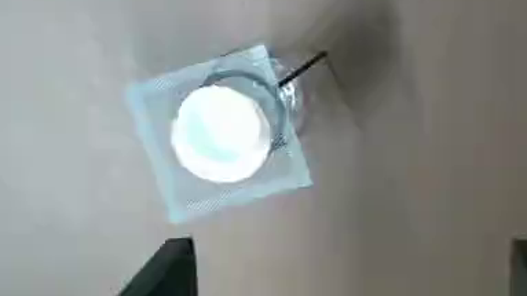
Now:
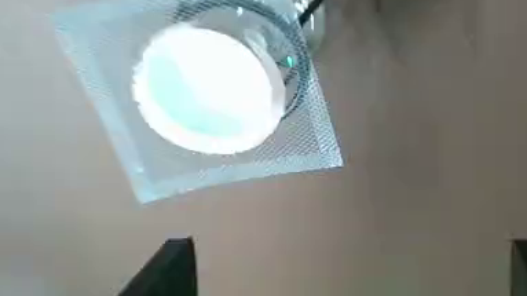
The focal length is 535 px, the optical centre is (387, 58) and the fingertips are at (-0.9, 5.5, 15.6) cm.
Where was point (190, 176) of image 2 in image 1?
[208, 200]
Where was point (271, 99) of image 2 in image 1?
[261, 136]
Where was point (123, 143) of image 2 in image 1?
[164, 179]
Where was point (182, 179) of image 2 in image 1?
[203, 203]
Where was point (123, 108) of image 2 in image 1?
[164, 151]
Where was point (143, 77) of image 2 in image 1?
[178, 126]
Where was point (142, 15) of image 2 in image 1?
[180, 85]
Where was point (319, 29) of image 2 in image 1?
[302, 108]
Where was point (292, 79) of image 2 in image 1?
[275, 123]
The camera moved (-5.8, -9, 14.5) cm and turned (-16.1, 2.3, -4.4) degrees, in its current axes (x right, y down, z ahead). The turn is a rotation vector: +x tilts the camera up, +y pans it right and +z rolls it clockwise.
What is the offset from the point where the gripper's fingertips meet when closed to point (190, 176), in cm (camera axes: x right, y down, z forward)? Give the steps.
Match in image 1: (208, 200)
Lens distortion: small
With the camera's turn undone = (208, 200) rotated by (16.1, -2.3, 4.4) degrees = (185, 33)
Disparity in y = 33 − 176 = -143 px
Pixels from centre = 33 − 58 = -25 px
Depth = (focal length × move down − pixels from centre × move ahead) ÷ disparity = (535 × (-9) − (-25) × 14.5) ÷ (-143) = (-4815 − (-362.5)) ÷ (-143) = -4452.5 ÷ (-143) = 31.1 cm
Right of the camera = (x − centre x) × depth ÷ focal length = (190 − 387) × 31.1 ÷ 535 = -11.5 cm
Down from the camera = (y − centre y) × depth ÷ focal length = (176 − 58) × 31.1 ÷ 535 = 6.9 cm
Offset = (right, down, depth) − fingertips = (-11.5, 6.9, 31.1) − (-0.9, 5.5, 15.6) = (-10.6, 1.4, 15.5) cm
Would the fingertips close on that exact spot? no
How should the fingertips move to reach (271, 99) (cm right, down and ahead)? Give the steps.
Match in image 1: (261, 136)
Lens distortion: small
With the camera's turn undone = (261, 136) rotated by (16.1, -2.3, 4.4) degrees = (238, -26)
Disparity in y = -26 − 99 = -125 px
Pixels from centre = -26 − 58 = -84 px
Depth = (focal length × move down − pixels from centre × move ahead) ÷ disparity = (535 × (-9) − (-84) × 14.5) ÷ (-125) = (-4815 − (-1218)) ÷ (-125) = -3597 ÷ (-125) = 28.8 cm
Right of the camera = (x − centre x) × depth ÷ focal length = (271 − 387) × 28.8 ÷ 535 = -6.2 cm
Down from the camera = (y − centre y) × depth ÷ focal length = (99 − 58) × 28.8 ÷ 535 = 2.2 cm
Offset = (right, down, depth) − fingertips = (-6.2, 2.2, 28.8) − (-0.9, 5.5, 15.6) = (-5.3, -3.3, 13.2) cm
Would the fingertips close on that exact spot? no
